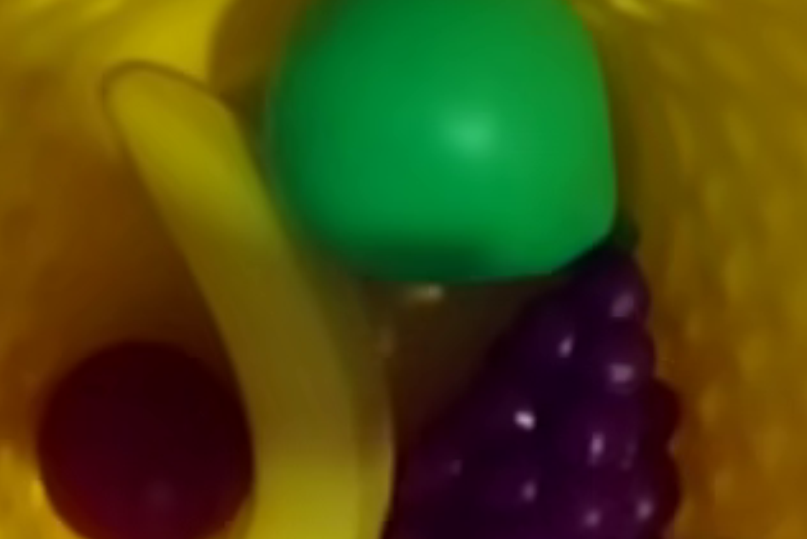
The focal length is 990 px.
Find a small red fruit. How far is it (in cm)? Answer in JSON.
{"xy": [136, 448], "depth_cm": 20.7}
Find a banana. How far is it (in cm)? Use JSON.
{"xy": [269, 374], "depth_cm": 20.9}
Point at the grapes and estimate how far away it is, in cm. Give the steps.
Pixel: (540, 466)
Opposite edges: (413, 457), (674, 521)
Size in the image = sqrt((674 - 413)^2 + (521 - 457)^2) = 269 px
Real size ≈ 6.1 cm
Depth = focal length * real size / size in the image = 990 * 6.1 / 269 = 22.4 cm
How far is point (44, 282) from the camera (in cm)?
20.3
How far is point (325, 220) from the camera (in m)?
0.188
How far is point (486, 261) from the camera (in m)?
0.190
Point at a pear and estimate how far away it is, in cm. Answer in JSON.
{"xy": [437, 113], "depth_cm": 17.3}
